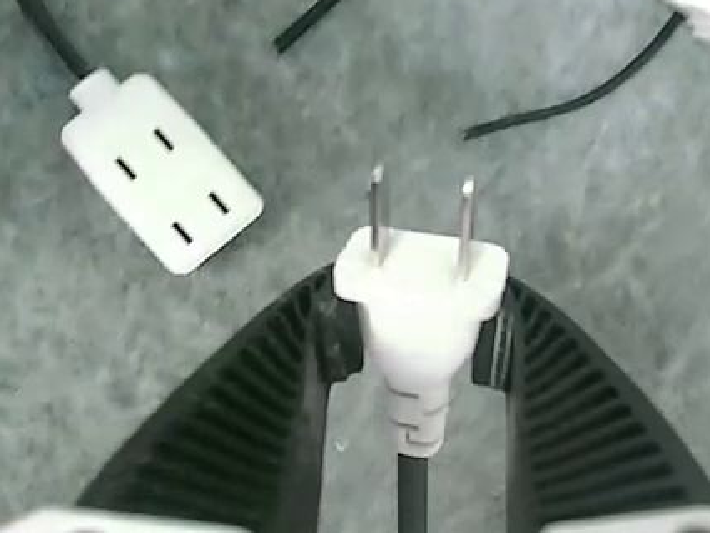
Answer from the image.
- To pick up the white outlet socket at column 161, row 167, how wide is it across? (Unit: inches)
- 1.3 inches
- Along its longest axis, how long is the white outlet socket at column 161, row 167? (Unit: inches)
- 2.3 inches
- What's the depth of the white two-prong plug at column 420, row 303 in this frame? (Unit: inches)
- 4.8 inches
